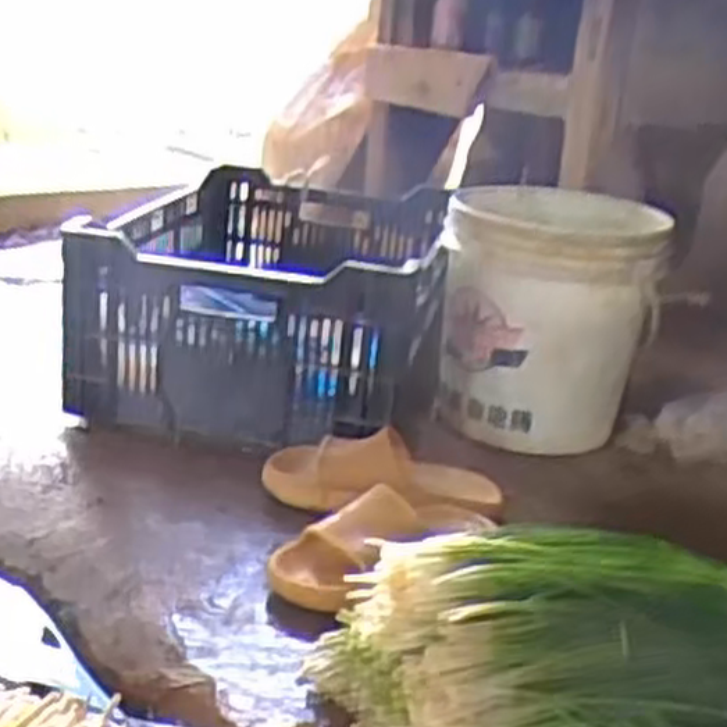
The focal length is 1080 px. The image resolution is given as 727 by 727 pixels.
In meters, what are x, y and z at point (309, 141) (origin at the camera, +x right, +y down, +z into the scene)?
(-0.111, -0.441, 2.201)

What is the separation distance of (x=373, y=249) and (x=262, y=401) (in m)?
0.661

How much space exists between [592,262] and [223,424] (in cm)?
46.1

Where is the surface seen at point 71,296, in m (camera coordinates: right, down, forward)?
(-0.335, -0.077, 1.225)

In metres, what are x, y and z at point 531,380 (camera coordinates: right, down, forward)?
(0.206, 0.022, 1.365)

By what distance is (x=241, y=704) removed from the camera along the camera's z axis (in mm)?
851

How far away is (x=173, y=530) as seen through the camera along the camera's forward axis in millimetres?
1082

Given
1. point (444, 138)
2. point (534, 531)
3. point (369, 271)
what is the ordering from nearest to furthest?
point (534, 531)
point (369, 271)
point (444, 138)

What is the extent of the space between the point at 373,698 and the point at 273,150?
57.64 inches

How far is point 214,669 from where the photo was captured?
874 millimetres

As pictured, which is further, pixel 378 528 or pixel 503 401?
pixel 503 401

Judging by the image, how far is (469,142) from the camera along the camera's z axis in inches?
94.80

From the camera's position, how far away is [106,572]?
0.987 metres

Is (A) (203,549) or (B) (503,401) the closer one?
(A) (203,549)

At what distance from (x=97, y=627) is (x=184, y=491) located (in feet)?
0.852

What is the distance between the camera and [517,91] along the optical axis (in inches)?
66.16

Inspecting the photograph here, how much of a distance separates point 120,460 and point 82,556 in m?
0.177

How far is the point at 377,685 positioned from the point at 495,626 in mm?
107

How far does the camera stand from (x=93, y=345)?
1.243 meters

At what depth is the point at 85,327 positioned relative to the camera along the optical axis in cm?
123.3

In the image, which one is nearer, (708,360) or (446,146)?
(708,360)

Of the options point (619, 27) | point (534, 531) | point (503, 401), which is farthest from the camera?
point (619, 27)

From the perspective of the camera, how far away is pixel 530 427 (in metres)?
1.414
